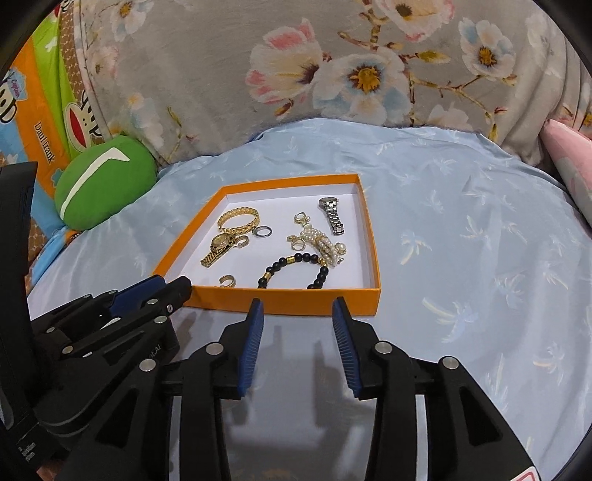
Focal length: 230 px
How far away from the viewer does the spot at 430,218 sit?
[A] 24.9 centimetres
[B] 13.0 centimetres
[C] 47.7 centimetres
[D] 91.4 centimetres
-> A
Please tell me whether the spot at 380,387 or the spot at 430,319 is farther from the camera.
[A] the spot at 380,387
[B] the spot at 430,319
-> B
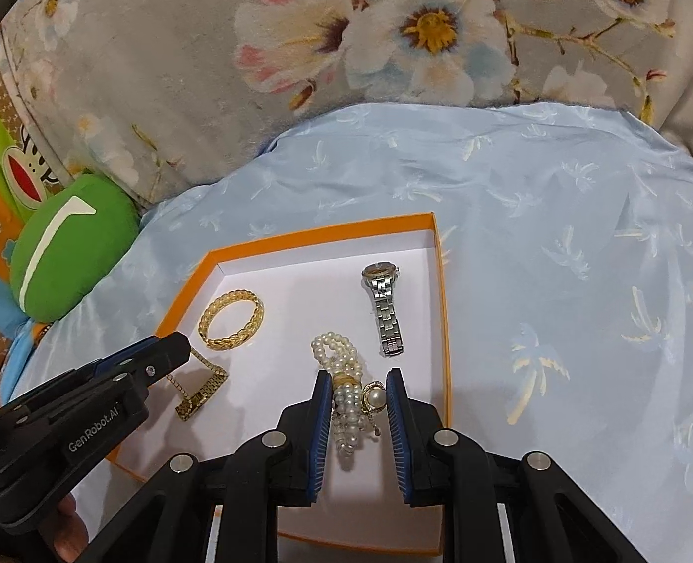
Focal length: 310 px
How far away from the viewer does the spot at 373,215 sit?
[A] 20.5 centimetres
[B] 28.9 centimetres
[C] 14.6 centimetres
[D] 40.6 centimetres
-> B
Please tell me whether the spot at 336,196 or the spot at 222,392 is farther from the camera.
[A] the spot at 222,392
[B] the spot at 336,196
-> B
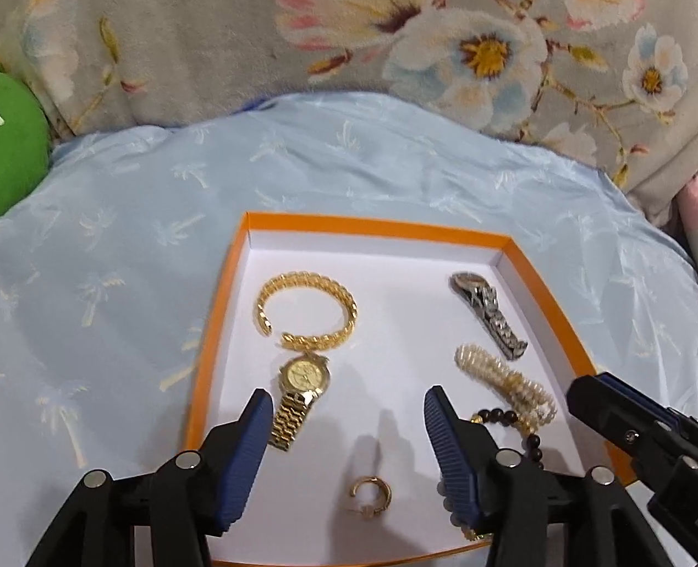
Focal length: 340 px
How far away from the viewer does the spot at 246,550 sit?
[A] 9.7 centimetres
[B] 4.7 centimetres
-> A
Please tell me whether the spot at 226,39 or the spot at 307,411 is farther from the camera.
[A] the spot at 226,39
[B] the spot at 307,411
-> A
